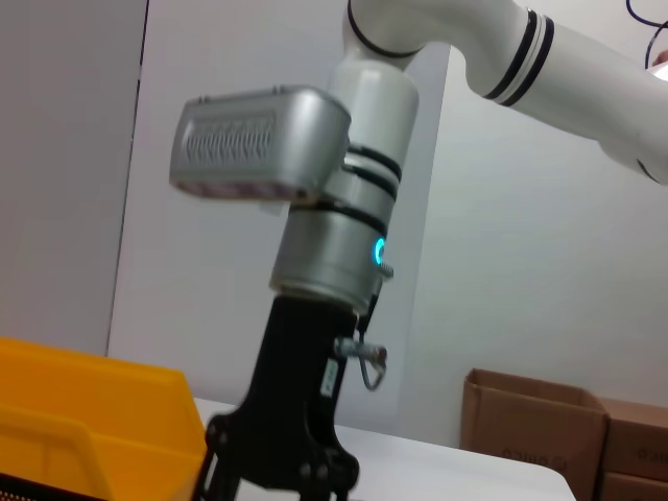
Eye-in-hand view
Looking at this photo, what's the depth of the spot at (19, 241)? In meters, please.
Answer:
~0.65 metres
What's the distance to the spot at (505, 300) from the camera position? In meters, please.
Answer:
~2.53 metres
Can you tell how far the spot at (478, 190) is from the camera? In meters, please.
Answer:
~2.49 metres
